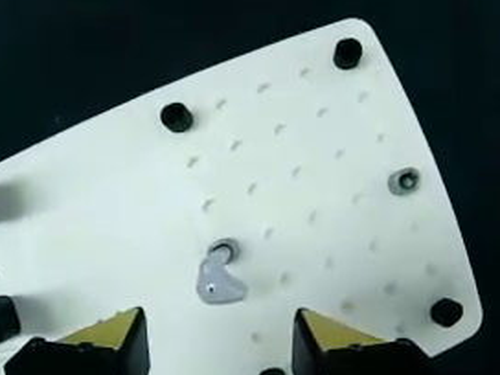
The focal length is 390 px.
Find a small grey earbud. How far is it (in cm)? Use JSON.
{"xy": [217, 282], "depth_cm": 12.8}
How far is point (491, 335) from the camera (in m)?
0.141
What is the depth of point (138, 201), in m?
0.169
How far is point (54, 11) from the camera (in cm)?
20.5
